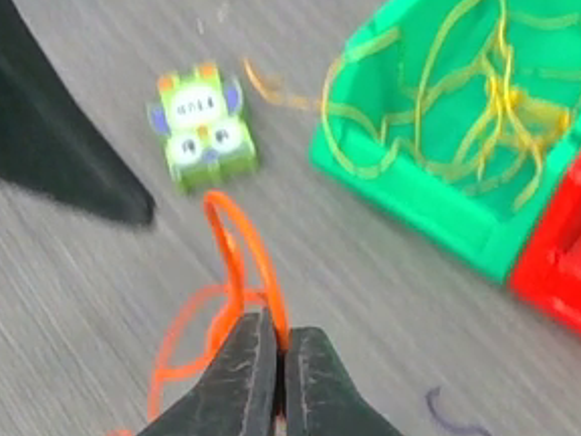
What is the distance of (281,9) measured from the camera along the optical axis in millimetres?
547

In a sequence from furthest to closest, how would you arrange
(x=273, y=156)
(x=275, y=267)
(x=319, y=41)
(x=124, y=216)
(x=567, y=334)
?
(x=319, y=41) > (x=273, y=156) > (x=275, y=267) > (x=567, y=334) > (x=124, y=216)

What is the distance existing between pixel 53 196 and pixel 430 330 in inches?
9.10

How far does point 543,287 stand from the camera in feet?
1.307

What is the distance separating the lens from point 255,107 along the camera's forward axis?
513 millimetres

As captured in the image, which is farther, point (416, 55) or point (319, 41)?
point (319, 41)

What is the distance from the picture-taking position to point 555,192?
0.384 metres

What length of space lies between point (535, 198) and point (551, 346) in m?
0.081

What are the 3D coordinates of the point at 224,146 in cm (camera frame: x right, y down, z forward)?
(-3.6, -3.9, 47.9)

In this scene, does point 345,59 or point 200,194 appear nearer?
point 345,59

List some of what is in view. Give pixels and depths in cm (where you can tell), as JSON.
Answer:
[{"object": "small green toy", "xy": [206, 126], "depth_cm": 48.8}, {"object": "orange cable", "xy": [241, 257]}]

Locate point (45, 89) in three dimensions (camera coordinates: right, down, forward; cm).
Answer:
(-6.6, -3.5, 23.7)

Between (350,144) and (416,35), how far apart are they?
0.070 m

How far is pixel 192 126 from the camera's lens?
48.9 centimetres

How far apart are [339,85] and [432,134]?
0.080m

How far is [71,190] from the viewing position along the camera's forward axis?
0.846 feet

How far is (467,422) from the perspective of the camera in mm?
410

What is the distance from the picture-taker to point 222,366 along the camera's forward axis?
0.388 feet
